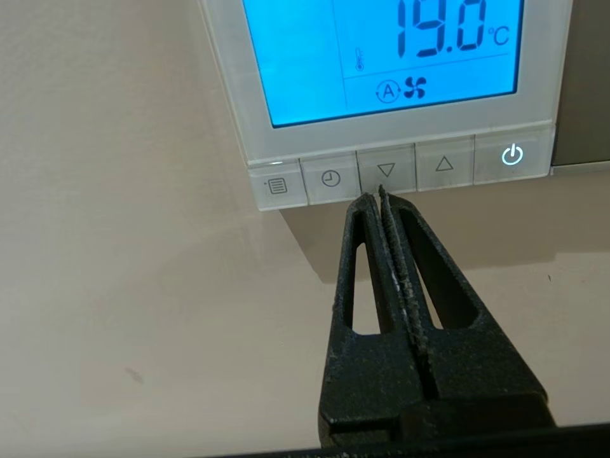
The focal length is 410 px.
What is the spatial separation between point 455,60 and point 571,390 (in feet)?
0.527

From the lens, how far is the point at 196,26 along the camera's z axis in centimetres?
11.2

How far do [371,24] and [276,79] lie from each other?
2.6cm

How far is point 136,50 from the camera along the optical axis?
0.385ft

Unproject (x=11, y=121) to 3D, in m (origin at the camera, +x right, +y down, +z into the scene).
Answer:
(-0.092, -0.033, 0.132)

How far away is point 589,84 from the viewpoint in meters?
0.097

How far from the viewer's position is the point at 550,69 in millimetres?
94

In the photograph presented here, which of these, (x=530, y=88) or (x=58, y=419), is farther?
(x=58, y=419)

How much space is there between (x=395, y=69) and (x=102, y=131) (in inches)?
3.60

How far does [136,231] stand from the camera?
0.490 ft

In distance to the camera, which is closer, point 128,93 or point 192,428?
point 128,93

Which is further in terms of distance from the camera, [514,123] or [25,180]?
[25,180]

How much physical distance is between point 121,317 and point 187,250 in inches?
1.88

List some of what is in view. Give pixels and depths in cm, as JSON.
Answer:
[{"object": "down-arrow button", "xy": [386, 170], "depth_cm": 11.1}]

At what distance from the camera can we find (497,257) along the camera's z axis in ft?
0.469

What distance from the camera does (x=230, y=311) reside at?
166 millimetres

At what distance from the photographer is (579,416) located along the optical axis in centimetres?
18.5

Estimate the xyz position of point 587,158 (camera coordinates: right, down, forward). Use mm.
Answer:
(76, -19, 106)
